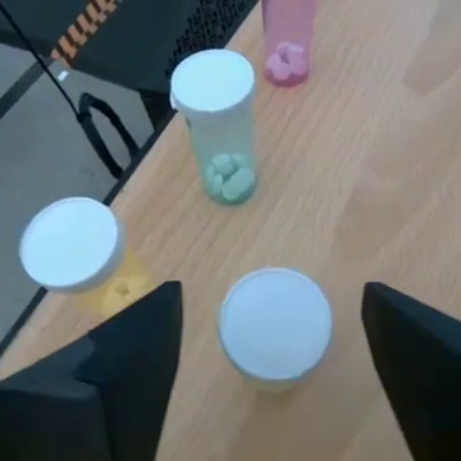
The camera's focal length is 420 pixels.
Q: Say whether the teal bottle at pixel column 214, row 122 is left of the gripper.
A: yes
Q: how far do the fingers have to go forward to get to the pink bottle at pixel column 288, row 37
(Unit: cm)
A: Around 11.3cm to go.
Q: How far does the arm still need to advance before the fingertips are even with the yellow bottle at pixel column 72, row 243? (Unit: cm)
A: The yellow bottle at pixel column 72, row 243: 0.5cm.
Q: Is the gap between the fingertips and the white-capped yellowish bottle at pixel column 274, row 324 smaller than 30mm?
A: yes
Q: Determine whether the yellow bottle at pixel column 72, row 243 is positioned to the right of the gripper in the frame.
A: no
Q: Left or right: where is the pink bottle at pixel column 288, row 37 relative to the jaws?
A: Right, judging by the image.
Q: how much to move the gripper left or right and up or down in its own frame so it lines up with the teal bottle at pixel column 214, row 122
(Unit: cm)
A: Shift 1.7cm left and 4.4cm up.
